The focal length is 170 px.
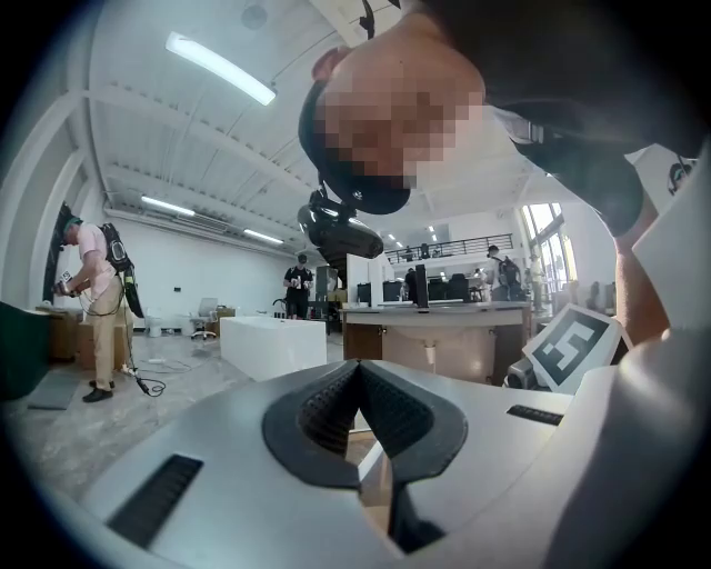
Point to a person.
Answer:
[99,306]

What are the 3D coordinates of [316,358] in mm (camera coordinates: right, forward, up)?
(-455, 1781, -889)

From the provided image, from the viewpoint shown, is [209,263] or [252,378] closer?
[252,378]

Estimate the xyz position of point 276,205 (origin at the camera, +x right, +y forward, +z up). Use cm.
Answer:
(-182.4, 342.3, 173.3)

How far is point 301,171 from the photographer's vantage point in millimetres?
2496

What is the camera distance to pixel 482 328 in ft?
2.913

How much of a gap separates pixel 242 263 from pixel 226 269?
56.1cm

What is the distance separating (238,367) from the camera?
65.80 inches

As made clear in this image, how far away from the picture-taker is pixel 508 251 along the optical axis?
6.500 m

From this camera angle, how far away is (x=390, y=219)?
4.103 meters

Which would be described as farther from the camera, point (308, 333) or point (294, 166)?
point (294, 166)

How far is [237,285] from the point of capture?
4571 millimetres

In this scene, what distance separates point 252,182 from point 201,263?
2.934m

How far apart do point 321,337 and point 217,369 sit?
1.378m

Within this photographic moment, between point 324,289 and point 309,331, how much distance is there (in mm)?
3534

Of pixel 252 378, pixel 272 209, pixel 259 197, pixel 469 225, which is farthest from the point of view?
pixel 469 225

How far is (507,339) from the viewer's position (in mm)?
725

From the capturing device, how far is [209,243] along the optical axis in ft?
12.605
